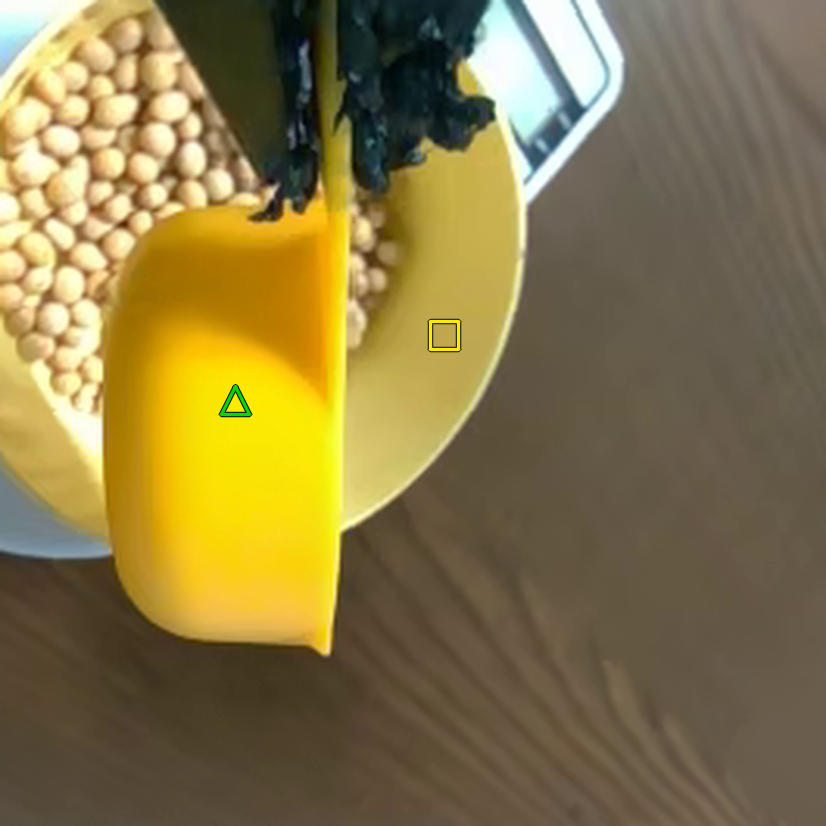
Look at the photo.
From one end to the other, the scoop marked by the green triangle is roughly 0.061 meters.
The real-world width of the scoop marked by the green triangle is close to 0.031 meters.
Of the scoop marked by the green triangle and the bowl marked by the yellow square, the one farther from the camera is the bowl.
